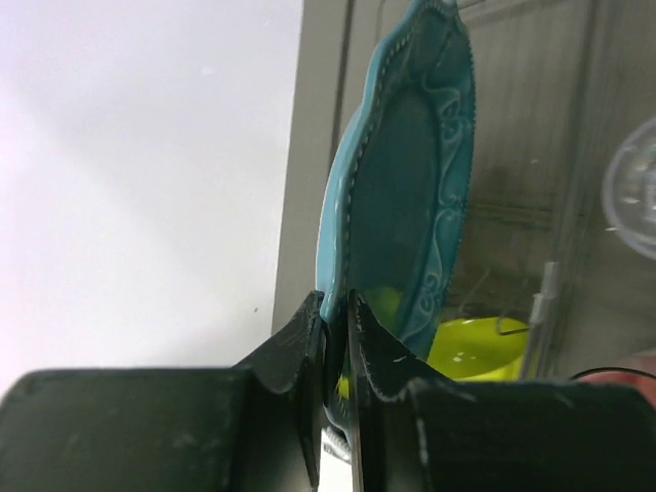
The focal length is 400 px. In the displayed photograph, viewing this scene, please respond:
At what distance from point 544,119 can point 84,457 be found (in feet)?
1.322

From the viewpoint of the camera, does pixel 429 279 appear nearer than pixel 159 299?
Yes

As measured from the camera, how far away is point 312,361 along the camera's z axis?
97 mm

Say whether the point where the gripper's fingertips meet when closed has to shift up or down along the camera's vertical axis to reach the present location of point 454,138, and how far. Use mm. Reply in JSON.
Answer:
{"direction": "up", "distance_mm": 76}

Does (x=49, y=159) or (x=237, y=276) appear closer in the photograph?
(x=49, y=159)

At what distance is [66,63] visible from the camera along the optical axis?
0.568m

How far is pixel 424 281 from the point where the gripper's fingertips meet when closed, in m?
0.085

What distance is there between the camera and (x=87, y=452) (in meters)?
0.031

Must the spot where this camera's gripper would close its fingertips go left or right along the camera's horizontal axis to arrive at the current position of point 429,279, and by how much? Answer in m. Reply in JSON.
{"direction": "right", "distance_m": 0.052}

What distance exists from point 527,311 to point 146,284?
597 mm

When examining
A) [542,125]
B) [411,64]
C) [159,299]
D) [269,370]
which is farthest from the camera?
[159,299]

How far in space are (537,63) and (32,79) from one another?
637mm

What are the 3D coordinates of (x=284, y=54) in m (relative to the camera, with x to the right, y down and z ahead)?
(-0.090, -0.354, 0.736)

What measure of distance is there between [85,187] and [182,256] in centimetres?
18.8

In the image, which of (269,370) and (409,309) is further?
(409,309)

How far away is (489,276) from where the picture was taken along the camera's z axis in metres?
0.398

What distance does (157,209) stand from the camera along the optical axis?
0.675m

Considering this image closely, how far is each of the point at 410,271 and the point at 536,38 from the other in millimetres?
287

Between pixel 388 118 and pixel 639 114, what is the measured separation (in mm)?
244

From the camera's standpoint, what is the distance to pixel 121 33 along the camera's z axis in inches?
23.42

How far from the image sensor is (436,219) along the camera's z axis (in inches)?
8.74

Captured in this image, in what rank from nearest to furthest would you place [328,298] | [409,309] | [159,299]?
[328,298] < [409,309] < [159,299]

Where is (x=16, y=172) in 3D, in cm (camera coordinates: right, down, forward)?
(-45.0, -10.5, 56.3)

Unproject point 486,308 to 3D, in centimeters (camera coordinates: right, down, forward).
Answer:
(15.4, 6.2, 40.1)

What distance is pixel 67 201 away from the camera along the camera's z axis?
0.602 m

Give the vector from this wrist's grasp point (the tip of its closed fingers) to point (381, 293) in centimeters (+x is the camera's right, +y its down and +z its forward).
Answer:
(2.2, 0.3, 4.0)

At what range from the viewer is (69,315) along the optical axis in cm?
63.5
